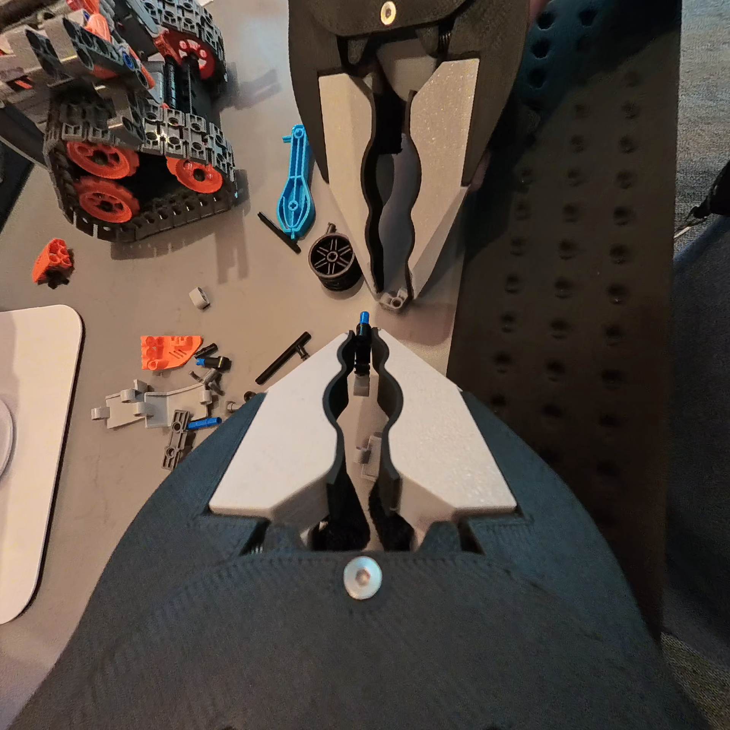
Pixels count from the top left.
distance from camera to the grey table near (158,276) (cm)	24
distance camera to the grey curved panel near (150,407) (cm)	20
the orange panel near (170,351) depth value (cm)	22
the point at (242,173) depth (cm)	24
